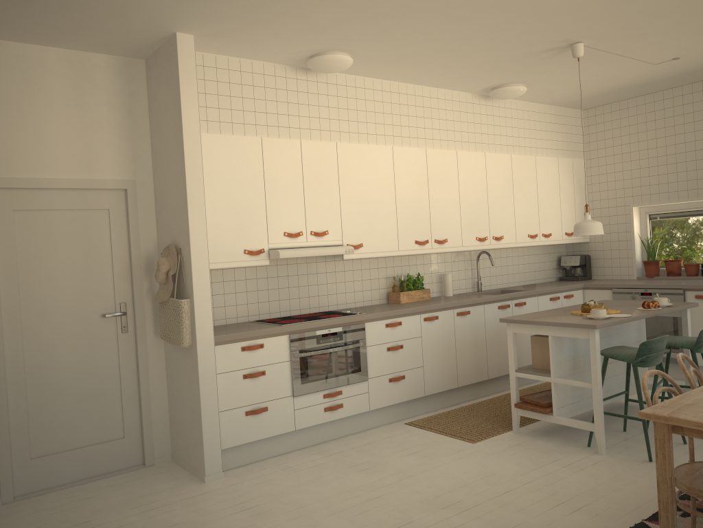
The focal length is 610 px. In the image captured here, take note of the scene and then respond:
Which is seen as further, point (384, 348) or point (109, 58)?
point (384, 348)

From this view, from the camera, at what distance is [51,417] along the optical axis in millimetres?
3990

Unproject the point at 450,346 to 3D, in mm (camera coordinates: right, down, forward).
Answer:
(873, 768, 5359)

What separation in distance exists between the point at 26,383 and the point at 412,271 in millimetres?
3378

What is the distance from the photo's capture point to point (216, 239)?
4315 millimetres

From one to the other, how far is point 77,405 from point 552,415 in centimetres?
327

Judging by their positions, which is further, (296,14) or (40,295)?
(40,295)

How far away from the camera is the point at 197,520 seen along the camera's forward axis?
3.37 m

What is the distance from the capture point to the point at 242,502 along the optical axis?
359 cm

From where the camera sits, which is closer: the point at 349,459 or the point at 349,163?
the point at 349,459

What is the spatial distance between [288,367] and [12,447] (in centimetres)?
182

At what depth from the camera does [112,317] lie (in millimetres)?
4233

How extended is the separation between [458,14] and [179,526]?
3.47 meters

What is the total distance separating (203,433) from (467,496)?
5.57 ft

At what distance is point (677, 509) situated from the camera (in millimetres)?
3096

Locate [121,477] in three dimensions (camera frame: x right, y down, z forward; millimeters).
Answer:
(-1565, 1479, 4137)

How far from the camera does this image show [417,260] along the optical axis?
19.4 ft

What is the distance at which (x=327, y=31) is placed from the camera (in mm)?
4052

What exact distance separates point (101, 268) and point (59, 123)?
1.00m

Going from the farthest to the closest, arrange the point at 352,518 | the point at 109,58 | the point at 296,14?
the point at 109,58
the point at 296,14
the point at 352,518

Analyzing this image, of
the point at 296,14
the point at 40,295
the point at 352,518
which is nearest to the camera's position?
the point at 352,518

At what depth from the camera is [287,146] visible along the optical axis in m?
4.68

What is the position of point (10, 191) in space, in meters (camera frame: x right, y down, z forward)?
(-2.17, -0.43, 3.88)
